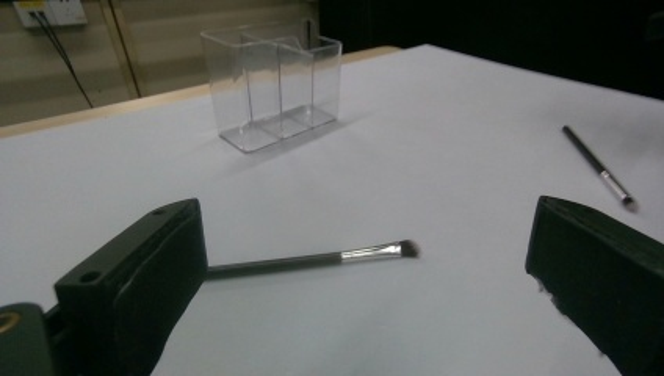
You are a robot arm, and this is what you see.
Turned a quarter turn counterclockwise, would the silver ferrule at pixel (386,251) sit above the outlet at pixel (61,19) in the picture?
Yes.
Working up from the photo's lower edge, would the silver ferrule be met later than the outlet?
No.
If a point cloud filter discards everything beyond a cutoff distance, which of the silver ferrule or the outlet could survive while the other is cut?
The silver ferrule.
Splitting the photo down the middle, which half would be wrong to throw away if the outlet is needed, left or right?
Left.
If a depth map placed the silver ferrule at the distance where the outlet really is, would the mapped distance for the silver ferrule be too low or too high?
Too high.
